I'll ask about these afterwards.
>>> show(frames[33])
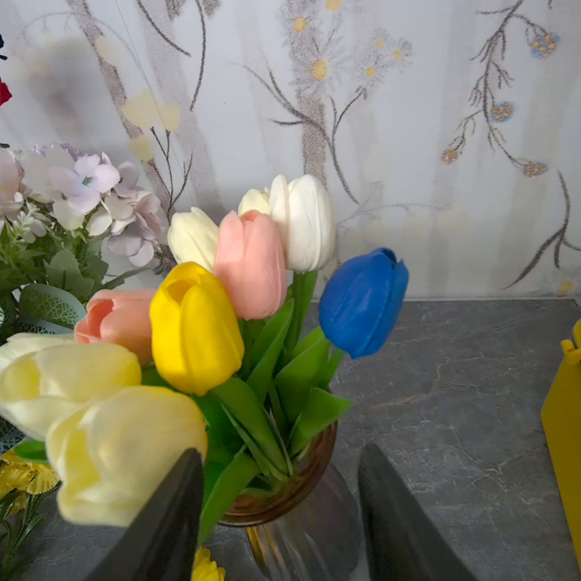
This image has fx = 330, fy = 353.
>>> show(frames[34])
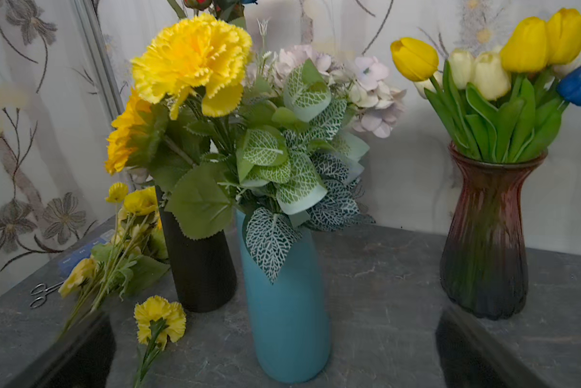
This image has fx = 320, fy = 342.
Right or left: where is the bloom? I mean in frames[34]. right
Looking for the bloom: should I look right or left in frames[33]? left
